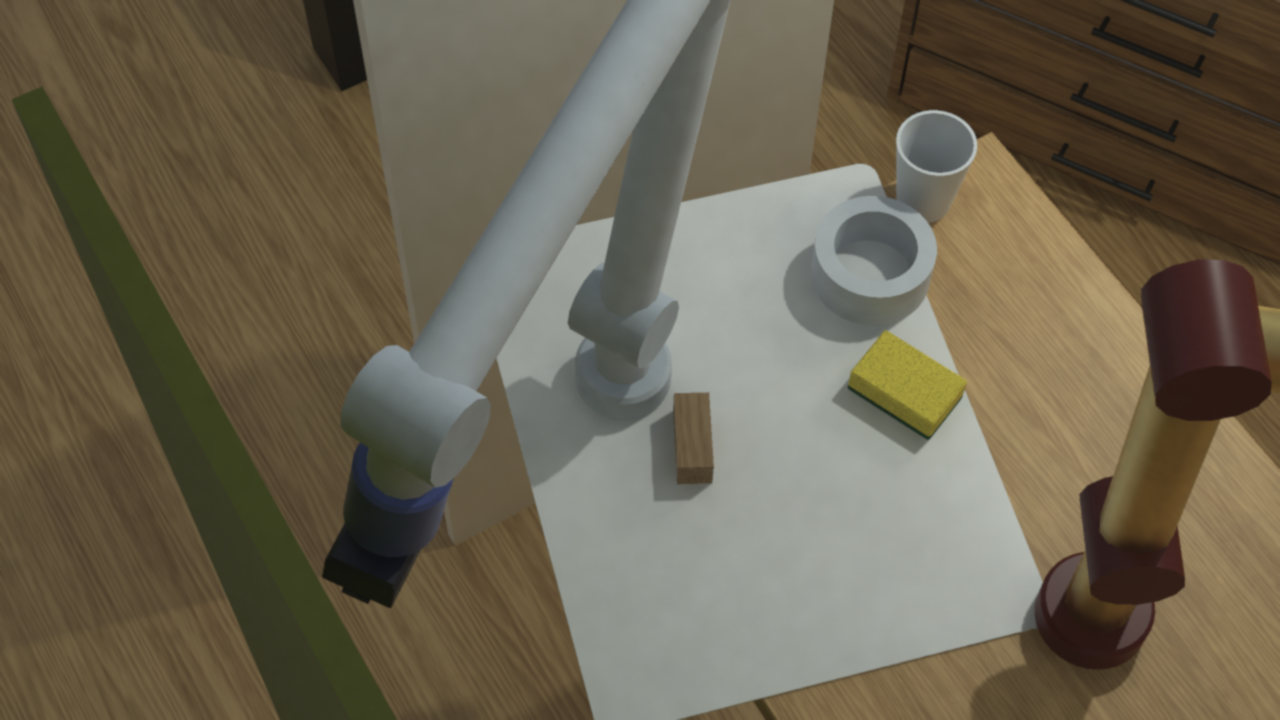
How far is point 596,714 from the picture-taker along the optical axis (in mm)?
1596

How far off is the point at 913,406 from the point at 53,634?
1379 millimetres

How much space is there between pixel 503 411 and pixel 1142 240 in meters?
1.07

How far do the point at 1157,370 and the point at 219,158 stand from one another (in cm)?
202.0

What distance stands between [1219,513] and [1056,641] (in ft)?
0.68

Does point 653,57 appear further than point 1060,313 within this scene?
No

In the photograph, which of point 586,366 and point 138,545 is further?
point 138,545

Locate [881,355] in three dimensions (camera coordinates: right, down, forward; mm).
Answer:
(214, -4, 1735)

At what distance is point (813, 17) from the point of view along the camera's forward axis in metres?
2.11

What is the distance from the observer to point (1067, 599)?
5.263ft

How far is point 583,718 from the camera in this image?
2.53 metres

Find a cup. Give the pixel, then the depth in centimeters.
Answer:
[932, 152], 183.8 centimeters

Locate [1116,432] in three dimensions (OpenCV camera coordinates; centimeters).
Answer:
(42.2, 6.4, 173.5)

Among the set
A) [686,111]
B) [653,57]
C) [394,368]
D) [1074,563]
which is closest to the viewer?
[394,368]

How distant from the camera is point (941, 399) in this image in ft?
5.62

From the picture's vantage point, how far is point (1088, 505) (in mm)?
1509

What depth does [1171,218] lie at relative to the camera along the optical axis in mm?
2938

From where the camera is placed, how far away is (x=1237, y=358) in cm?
120.5
